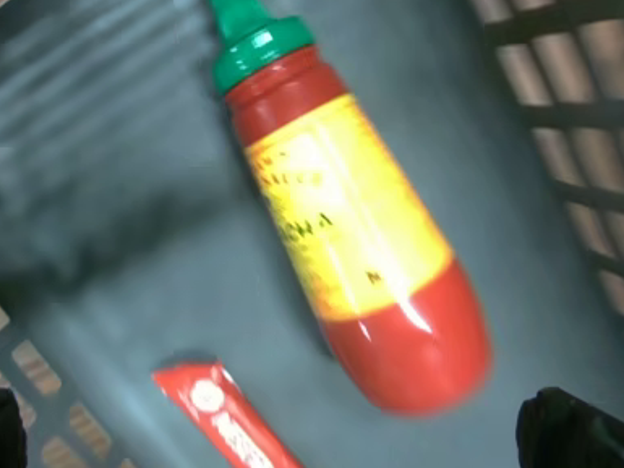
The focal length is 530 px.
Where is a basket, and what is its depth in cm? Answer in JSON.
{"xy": [20, 242], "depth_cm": 23.3}
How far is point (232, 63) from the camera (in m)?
0.186
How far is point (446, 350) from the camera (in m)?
0.190
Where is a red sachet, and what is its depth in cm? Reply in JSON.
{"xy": [196, 384], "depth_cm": 25.0}
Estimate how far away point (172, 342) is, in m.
0.249
